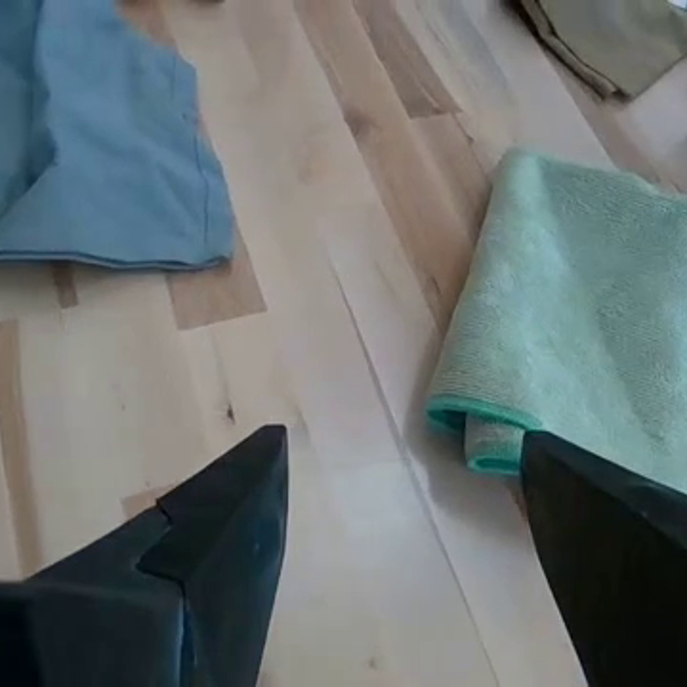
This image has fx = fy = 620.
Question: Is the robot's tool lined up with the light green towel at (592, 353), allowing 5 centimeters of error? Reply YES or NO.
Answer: NO

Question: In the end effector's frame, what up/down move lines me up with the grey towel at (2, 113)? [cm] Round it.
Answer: up: 6

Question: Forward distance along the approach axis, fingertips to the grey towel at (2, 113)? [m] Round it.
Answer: 0.24

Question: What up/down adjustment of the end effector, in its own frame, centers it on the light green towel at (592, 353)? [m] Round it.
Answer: down: 0.06

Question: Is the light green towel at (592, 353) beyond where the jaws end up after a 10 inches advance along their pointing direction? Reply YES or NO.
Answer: NO

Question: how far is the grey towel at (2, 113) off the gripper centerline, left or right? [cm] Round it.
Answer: left: 19

